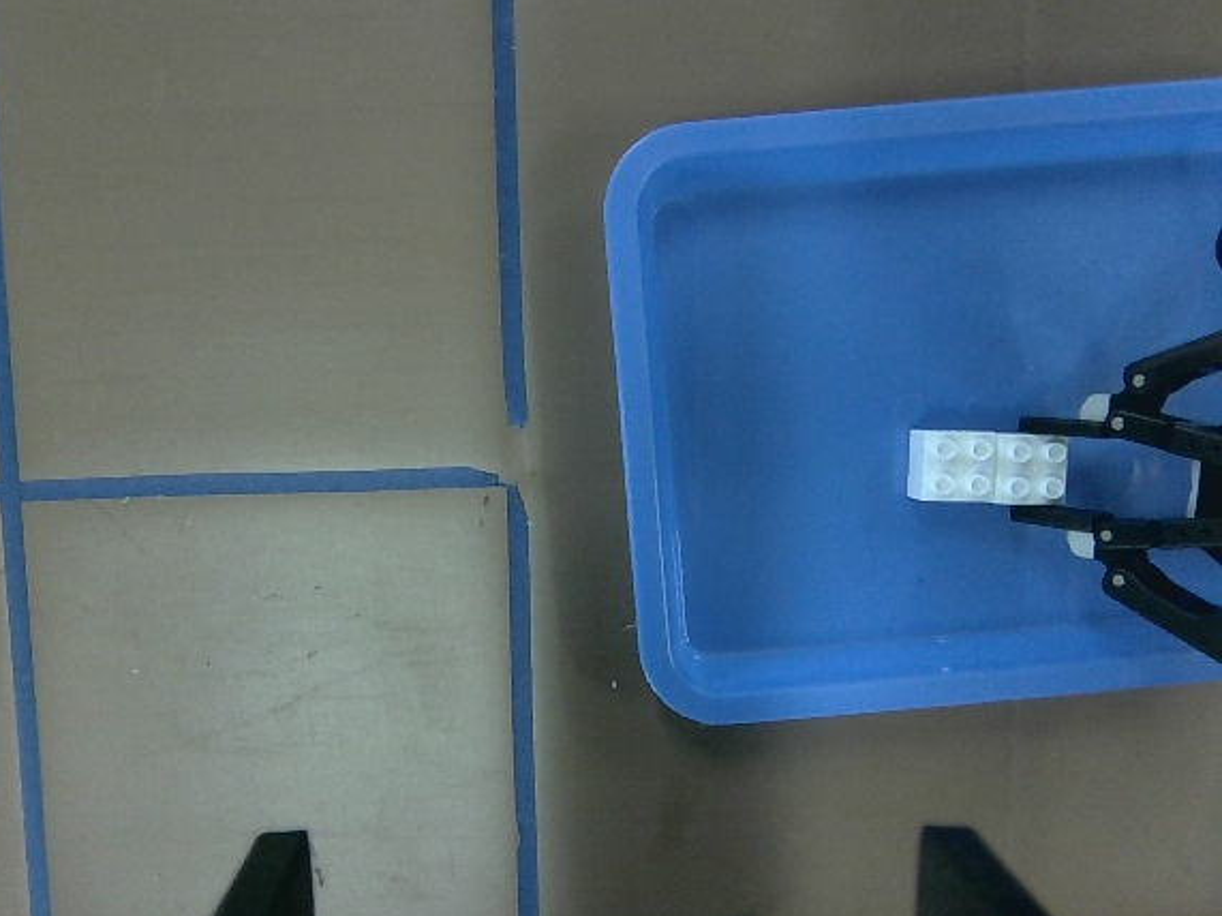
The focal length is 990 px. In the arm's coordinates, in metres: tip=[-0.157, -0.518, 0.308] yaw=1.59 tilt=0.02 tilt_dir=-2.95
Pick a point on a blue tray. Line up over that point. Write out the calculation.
Blue tray: pixel (839, 281)
Spot straight below the gripper: (571, 546)
Offset right in the picture ≈ 0.125 m
Offset up in the picture ≈ 0.124 m
Picture right, in the arm's axes = (cos(yaw), sin(yaw)) = (cos(1.59), sin(1.59)) = (-0.019, 1.000)
Picture up, in the arm's axes = (-sin(yaw), cos(yaw)) = (-1.000, -0.019)
Move = offset right × picture right + offset up × picture up = 0.125 × (-0.019, 1.000) + 0.124 × (-1.000, -0.019) = (-0.126, 0.123) m
Goal = tip + move = (-0.157, -0.518) + (-0.126, 0.123) = (-0.283, -0.395) m
Distance to move = √((-0.126)² + 0.123²) = 0.176 m
Lined up to begin with (within 0.02 m)? 0.176 ≥ 0.02, so no
